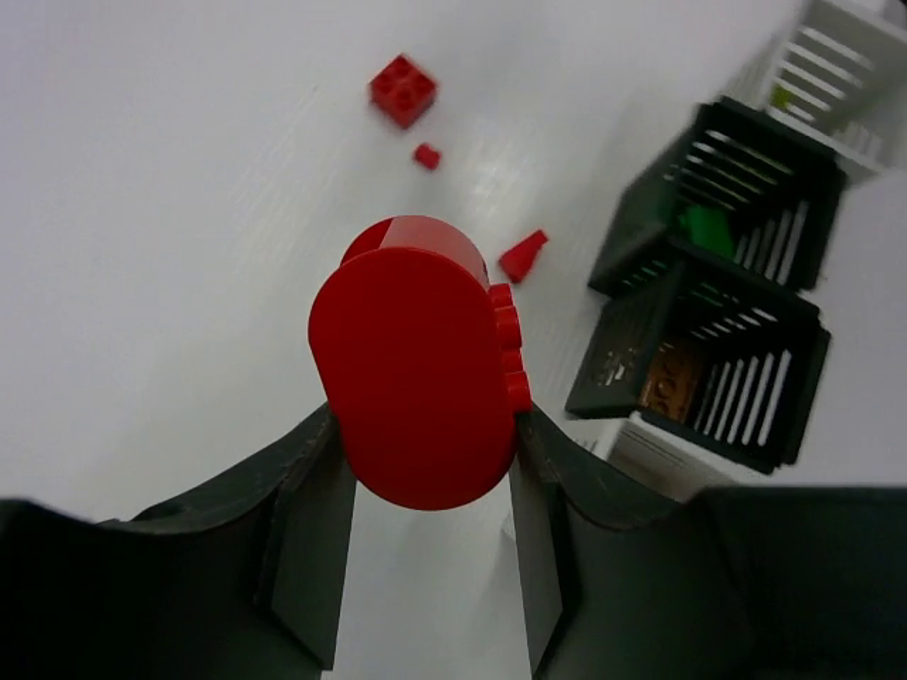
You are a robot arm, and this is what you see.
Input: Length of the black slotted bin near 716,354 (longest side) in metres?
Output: 0.119
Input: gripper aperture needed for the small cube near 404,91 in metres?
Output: 0.035
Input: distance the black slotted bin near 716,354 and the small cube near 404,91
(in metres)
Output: 0.254
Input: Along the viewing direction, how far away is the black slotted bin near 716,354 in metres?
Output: 0.343
